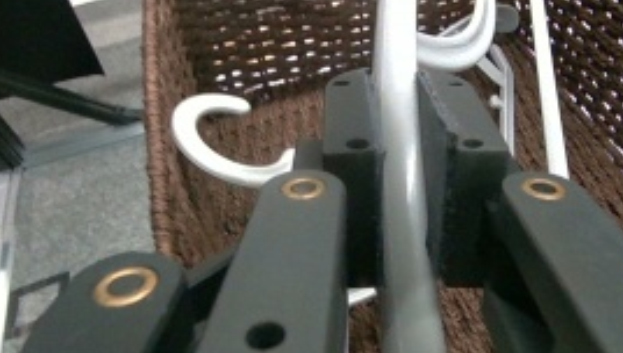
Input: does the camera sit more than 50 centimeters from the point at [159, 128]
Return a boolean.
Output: False
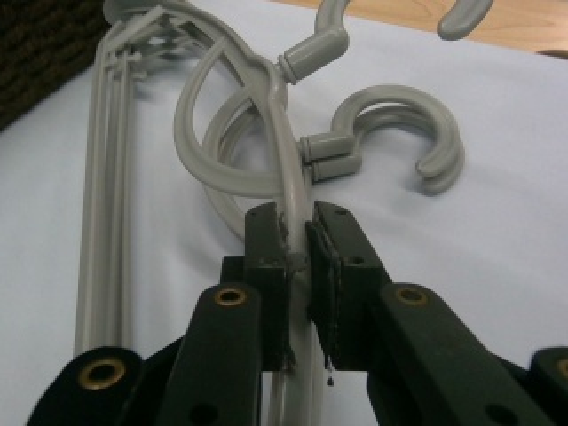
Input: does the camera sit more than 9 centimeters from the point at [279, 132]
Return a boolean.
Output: True
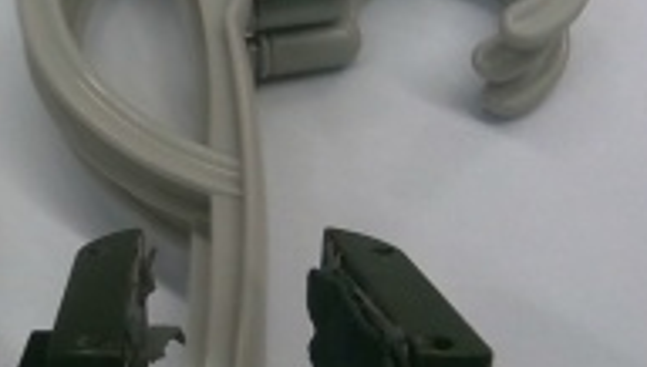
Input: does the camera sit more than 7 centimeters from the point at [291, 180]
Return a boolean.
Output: True
